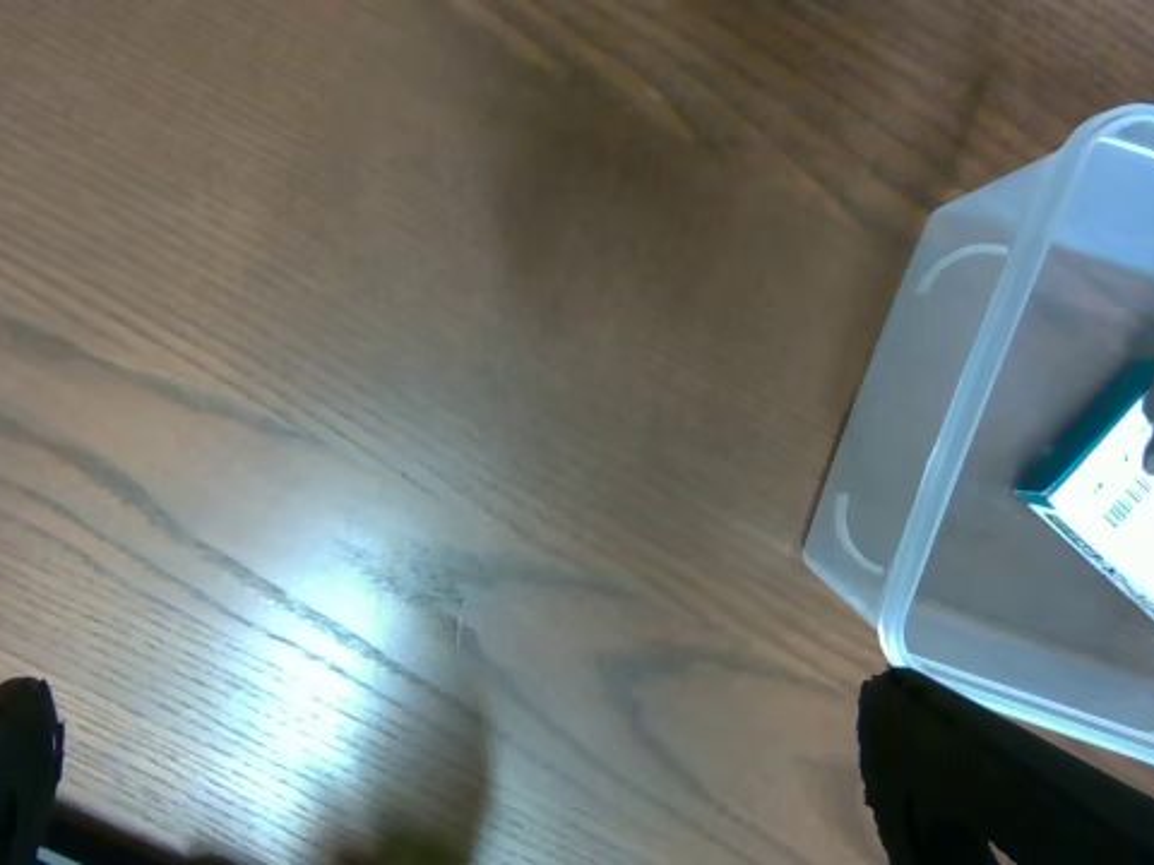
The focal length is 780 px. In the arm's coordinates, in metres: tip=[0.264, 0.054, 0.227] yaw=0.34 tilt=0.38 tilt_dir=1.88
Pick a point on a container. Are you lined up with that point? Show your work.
Container: at (1073, 260)
Where the gripper would land: (475, 472)
Gap right in the image ≈ 0.249 m
Gap up in the image ≈ 0.092 m
Image right, in the arm's axes = (cos(yaw), sin(yaw)) = (cos(0.34), sin(0.34)) = (0.943, 0.333)
Image up, in the arm's axes = (-sin(yaw), cos(yaw)) = (-0.333, 0.943)
Move = gap right × image right + gap up × image up = 0.249 × (0.943, 0.333) + 0.092 × (-0.333, 0.943) = (0.204, 0.170) m
New position = tip + move = (0.264, 0.054) + (0.204, 0.170) = (0.468, 0.224) m
Distance to move = √(0.204² + 0.170²) = 0.266 m
Lined up (within 0.02 m)? 0.266 ≥ 0.02, so no
